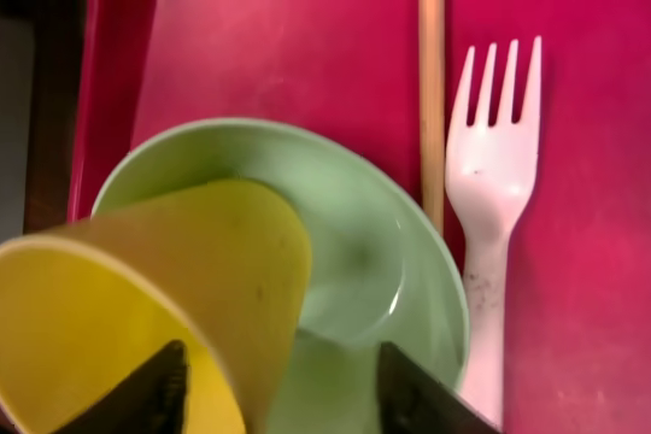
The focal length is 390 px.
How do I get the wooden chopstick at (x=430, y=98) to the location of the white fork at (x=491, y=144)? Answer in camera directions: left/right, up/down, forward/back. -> Right 1.8 cm / down 1.4 cm / back 0.1 cm
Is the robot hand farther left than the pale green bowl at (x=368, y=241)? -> Yep
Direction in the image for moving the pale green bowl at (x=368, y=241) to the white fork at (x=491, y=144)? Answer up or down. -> Up
